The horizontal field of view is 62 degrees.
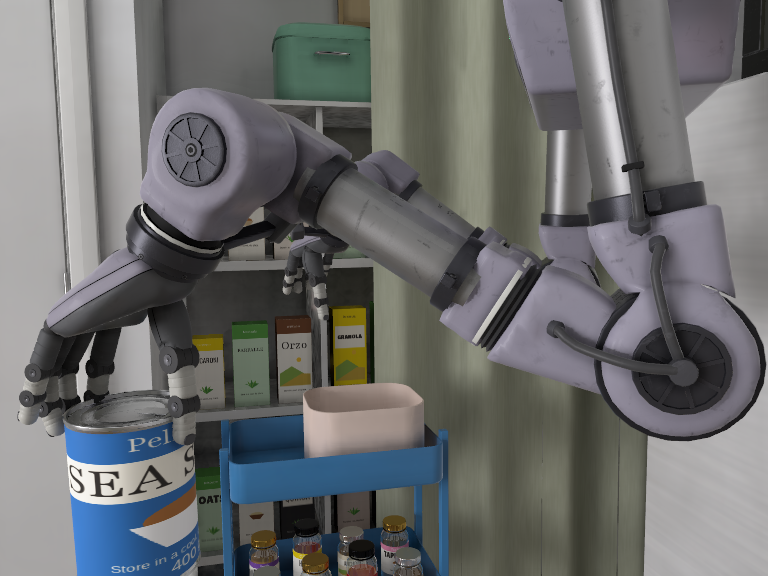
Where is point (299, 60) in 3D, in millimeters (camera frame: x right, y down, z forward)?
(-202, -544, 1526)

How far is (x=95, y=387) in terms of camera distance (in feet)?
1.67

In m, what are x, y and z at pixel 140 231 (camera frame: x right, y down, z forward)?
(-0.156, -0.036, 0.408)

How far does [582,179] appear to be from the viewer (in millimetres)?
829

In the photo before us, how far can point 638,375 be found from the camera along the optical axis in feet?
1.23

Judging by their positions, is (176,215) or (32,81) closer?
(176,215)

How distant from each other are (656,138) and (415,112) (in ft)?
3.74

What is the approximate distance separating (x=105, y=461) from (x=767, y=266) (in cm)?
106.1

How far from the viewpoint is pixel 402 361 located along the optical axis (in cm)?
148.9

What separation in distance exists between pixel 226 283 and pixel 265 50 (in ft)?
2.14

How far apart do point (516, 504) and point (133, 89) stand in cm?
133.7

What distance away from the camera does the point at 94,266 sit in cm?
116.0

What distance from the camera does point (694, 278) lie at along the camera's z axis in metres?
0.37

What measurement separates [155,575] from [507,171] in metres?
1.30

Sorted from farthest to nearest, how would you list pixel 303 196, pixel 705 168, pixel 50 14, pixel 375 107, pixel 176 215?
pixel 375 107 > pixel 705 168 > pixel 50 14 > pixel 303 196 > pixel 176 215

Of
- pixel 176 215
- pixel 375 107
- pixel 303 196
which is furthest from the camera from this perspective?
pixel 375 107

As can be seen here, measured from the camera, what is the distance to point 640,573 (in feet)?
5.55

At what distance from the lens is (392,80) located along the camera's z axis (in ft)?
4.66

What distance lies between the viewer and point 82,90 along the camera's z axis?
1.13 meters

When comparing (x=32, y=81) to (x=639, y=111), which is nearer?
(x=639, y=111)

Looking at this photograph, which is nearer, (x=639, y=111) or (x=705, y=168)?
(x=639, y=111)

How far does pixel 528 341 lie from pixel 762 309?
881 mm

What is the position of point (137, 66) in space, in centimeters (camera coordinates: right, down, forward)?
(-45.3, -40.7, 117.0)
